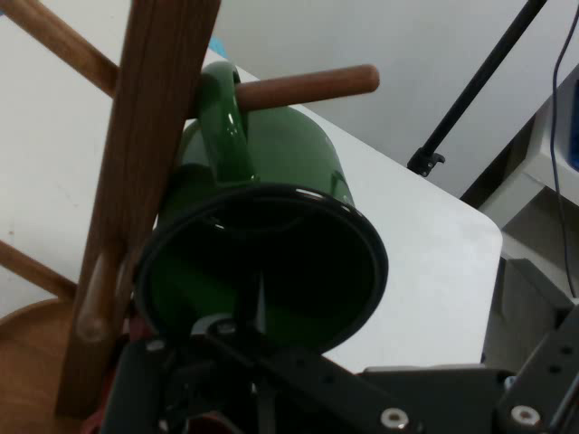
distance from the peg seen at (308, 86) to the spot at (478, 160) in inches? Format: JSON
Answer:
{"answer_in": 39.5}
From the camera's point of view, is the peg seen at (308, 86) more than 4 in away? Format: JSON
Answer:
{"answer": true}
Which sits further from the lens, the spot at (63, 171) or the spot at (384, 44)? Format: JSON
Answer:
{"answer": "spot at (384, 44)"}
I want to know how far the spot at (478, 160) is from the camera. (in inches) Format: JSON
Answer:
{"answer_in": 43.4}
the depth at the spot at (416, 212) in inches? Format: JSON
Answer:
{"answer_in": 22.2}
